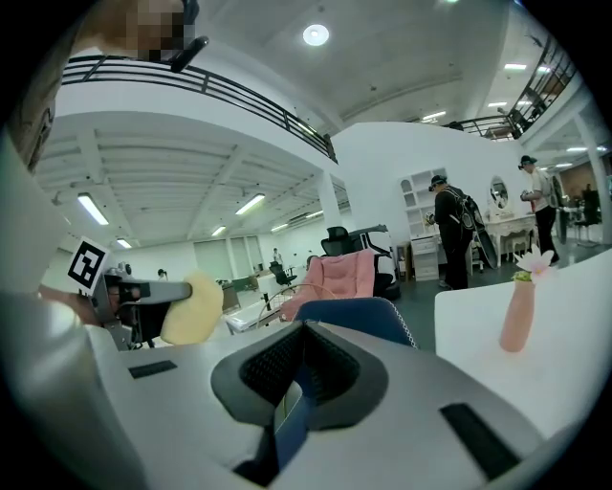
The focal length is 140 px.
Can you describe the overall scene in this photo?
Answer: A wide fisheye view shows a large white indoor space with a railed upper level and bright ceiling lights. Gripper parts fill the foreground, with chairs and a white table just beyond. Two people in dark caps stand near white furniture in the background on the right.
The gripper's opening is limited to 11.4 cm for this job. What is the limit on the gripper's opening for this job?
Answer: 11.4 cm
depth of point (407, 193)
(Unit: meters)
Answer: Roughly 2.28 metres
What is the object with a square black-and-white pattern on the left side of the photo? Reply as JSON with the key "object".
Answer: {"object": "fiducial marker"}
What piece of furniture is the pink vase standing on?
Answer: A white table
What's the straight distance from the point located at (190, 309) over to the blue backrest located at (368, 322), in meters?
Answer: Roughly 0.38 metres
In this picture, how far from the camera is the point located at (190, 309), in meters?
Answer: Roughly 0.17 metres
